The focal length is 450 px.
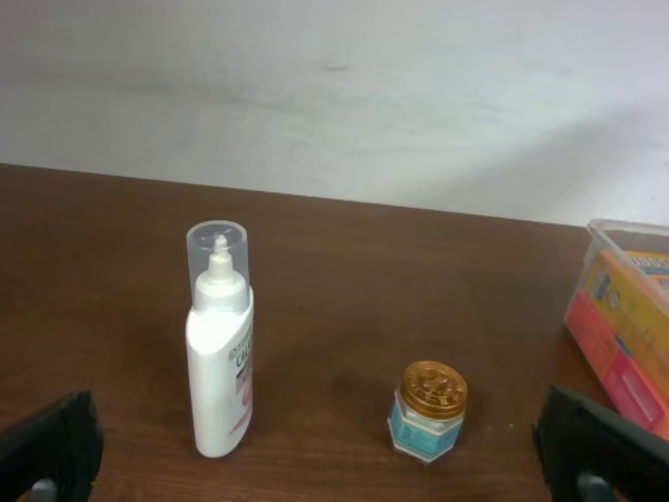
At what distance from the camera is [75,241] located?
18.36 inches

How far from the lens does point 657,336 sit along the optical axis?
30.9 centimetres

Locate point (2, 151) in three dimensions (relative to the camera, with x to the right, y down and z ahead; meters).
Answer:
(-0.471, -0.141, 0.625)

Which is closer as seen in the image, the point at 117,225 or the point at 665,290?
the point at 665,290

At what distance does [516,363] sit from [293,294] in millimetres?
201

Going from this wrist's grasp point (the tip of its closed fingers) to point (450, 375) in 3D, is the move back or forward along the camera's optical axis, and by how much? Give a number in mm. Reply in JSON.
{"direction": "forward", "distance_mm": 183}

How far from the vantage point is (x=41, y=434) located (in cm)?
7.5

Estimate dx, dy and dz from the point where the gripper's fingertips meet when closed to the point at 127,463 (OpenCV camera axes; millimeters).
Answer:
(-118, 90, 164)

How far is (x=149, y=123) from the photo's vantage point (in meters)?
0.60

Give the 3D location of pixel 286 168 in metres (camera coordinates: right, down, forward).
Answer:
(-0.066, -0.114, 0.620)

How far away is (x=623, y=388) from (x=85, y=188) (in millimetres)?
622

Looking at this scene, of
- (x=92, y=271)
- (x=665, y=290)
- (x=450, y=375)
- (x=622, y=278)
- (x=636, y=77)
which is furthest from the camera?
(x=636, y=77)

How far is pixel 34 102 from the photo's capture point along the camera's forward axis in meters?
0.59

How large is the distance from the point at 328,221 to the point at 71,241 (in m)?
0.29

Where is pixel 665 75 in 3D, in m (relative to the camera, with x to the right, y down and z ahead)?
(0.393, -0.208, 0.541)

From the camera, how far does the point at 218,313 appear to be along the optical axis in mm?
224

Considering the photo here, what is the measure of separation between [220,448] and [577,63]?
562 mm

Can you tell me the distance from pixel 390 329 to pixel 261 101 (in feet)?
1.14

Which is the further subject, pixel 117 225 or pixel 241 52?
pixel 241 52

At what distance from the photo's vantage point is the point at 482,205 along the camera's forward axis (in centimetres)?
63.4

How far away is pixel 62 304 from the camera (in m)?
0.38

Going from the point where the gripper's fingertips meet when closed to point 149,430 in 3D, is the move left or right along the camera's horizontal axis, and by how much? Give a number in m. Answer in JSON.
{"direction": "left", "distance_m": 0.113}

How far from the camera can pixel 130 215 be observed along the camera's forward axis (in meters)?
0.53

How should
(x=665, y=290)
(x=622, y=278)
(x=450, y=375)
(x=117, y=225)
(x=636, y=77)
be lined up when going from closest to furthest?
(x=450, y=375)
(x=665, y=290)
(x=622, y=278)
(x=117, y=225)
(x=636, y=77)

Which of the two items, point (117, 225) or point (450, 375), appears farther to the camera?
point (117, 225)

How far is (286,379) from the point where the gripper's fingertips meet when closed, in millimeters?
245

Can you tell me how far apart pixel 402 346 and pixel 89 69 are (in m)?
0.52
